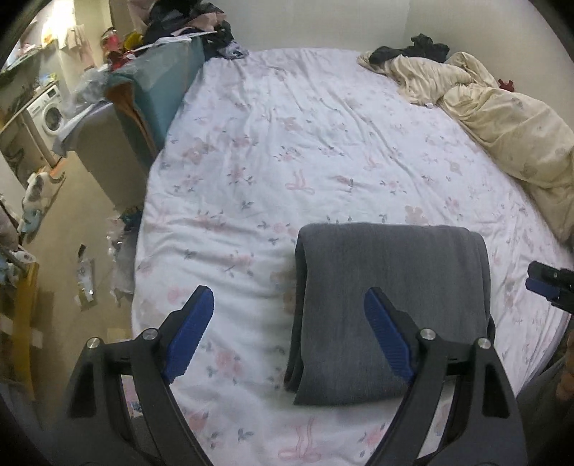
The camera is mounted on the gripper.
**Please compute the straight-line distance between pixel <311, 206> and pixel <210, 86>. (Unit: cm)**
~56.3 cm

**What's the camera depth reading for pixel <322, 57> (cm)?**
~85.7 cm

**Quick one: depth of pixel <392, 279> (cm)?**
~20.6 cm

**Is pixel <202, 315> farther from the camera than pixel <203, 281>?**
no

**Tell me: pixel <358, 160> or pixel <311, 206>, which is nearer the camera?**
pixel <311, 206>

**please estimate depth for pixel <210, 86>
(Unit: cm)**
~56.8 cm

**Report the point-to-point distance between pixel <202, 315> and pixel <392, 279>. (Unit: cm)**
~18.7 cm

